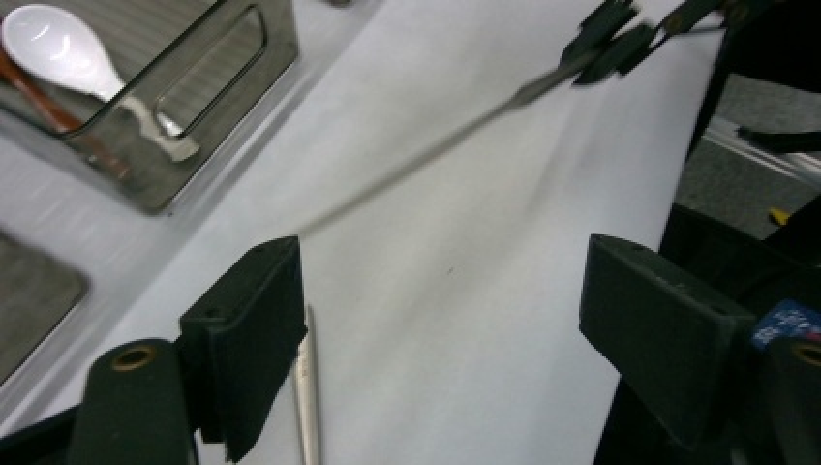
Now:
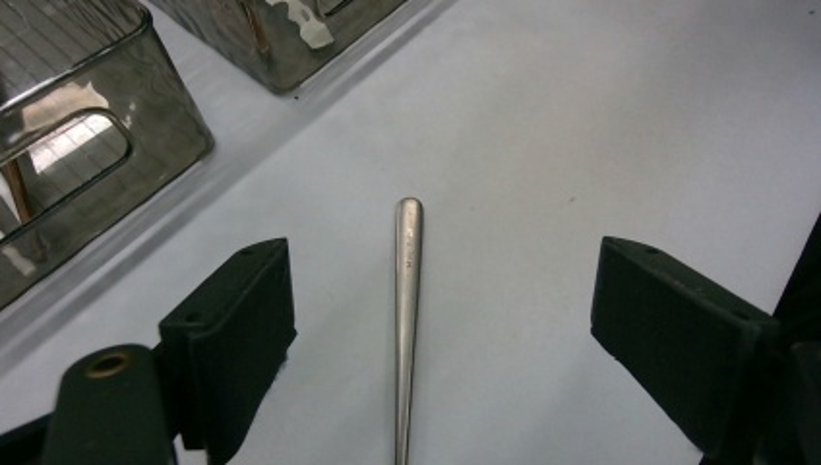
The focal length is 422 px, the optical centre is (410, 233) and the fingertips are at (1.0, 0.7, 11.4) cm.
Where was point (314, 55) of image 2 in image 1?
[181, 167]
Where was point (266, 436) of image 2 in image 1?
out of view
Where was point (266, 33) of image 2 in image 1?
[125, 155]
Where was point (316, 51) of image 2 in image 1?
[183, 162]
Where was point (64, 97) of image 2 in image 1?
out of view
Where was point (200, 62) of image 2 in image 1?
[59, 192]
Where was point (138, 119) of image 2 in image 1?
out of view
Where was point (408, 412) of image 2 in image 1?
out of view
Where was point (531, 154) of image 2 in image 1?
[408, 231]
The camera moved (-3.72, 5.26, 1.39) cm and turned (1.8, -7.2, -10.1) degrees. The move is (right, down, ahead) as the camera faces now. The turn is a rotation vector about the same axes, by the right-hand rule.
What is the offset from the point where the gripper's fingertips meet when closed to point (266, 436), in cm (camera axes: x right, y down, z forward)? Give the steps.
Same point in image 1: out of view, so can't triangulate
Depth by eye ≈ 16.8 cm
Right of the camera = (x − centre x) × depth / focal length = (266 − 410) × 16.8 / 422 = -5.7 cm
Down from the camera = (y − centre y) × depth / focal length = (436 − 233) × 16.8 / 422 = 8.1 cm
From the fingertips = (right, down, depth) − fingertips = (-5.7, 8.1, 16.8) − (1.0, 0.7, 11.4) = (-6.7, 7.4, 5.4) cm
If I closed now, would that point be between the fingertips? no
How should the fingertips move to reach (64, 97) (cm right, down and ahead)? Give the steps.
Same point in image 1: out of view, so can't triangulate
Depth by eye ≈ 14.5 cm
Right of the camera = (x − centre x) × depth / focal length = (64 − 410) × 14.5 / 422 = -11.9 cm
Down from the camera = (y − centre y) × depth / focal length = (97 − 233) × 14.5 / 422 = -4.7 cm
From the fingertips = (right, down, depth) − fingertips = (-11.9, -4.7, 14.5) − (1.0, 0.7, 11.4) = (-12.9, -5.4, 3.1) cm
If I closed now, would that point be between the fingertips? no
